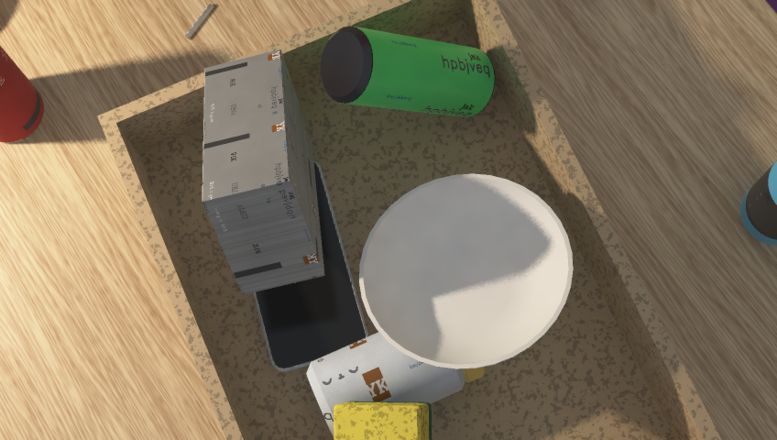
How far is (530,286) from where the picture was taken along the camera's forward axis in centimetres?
79.3

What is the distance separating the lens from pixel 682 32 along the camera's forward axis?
917 millimetres

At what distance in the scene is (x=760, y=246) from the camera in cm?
86.9

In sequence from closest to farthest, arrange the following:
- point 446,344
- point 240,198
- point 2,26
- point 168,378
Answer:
point 240,198
point 446,344
point 168,378
point 2,26

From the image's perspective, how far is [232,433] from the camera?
76.5cm

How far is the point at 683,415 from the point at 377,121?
0.319 metres

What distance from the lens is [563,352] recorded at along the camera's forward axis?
0.847 m

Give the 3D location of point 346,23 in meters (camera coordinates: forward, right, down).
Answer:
(0.843, -0.031, -0.145)

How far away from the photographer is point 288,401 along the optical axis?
84.2 cm

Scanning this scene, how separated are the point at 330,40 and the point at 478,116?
0.157m

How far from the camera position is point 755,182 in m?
0.856

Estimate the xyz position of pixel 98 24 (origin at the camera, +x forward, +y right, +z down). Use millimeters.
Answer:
(929, -235, -159)

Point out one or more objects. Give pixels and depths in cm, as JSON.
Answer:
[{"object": "bowl", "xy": [465, 271], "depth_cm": 80.9}]

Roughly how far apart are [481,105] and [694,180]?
0.578 feet

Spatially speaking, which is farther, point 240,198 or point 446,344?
point 446,344

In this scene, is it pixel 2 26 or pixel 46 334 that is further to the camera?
pixel 2 26

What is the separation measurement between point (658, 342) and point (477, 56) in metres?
0.248

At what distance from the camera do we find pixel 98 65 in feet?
3.017
